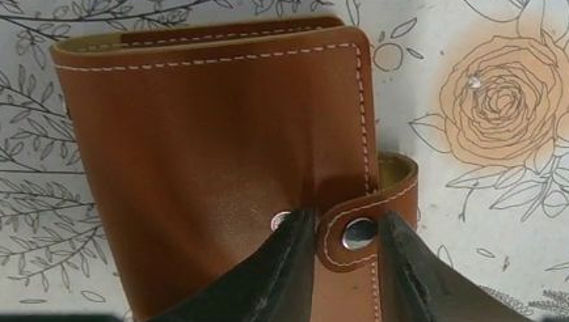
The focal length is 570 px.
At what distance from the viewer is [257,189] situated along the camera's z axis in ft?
0.484

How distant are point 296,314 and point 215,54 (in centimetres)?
6.1

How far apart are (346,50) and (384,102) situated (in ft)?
0.109

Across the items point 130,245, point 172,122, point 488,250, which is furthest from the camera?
point 488,250

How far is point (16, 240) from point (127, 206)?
0.049 meters

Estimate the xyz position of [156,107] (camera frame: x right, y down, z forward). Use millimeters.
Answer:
(-29, -13, 137)

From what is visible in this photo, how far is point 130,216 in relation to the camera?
15.4cm

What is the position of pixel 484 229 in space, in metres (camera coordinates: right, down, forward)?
(0.065, 0.022, 0.179)

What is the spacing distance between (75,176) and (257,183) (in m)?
0.058

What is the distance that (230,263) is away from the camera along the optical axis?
0.525 ft

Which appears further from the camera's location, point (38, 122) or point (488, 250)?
point (488, 250)

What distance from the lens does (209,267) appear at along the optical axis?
0.161 m

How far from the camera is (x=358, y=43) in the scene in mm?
130

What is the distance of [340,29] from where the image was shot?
0.129 m

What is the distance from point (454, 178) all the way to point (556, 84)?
4.1 centimetres

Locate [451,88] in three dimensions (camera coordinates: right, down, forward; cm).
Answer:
(4.8, -2.1, 15.7)

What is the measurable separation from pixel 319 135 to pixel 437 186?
51 millimetres

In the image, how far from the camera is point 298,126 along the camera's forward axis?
0.456 ft

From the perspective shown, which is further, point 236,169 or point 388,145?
point 388,145

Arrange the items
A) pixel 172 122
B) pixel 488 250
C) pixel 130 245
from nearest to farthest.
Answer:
pixel 172 122
pixel 130 245
pixel 488 250

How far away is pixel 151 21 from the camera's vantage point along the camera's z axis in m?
0.150

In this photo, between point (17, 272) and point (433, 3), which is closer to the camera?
point (433, 3)

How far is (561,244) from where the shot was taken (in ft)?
0.595
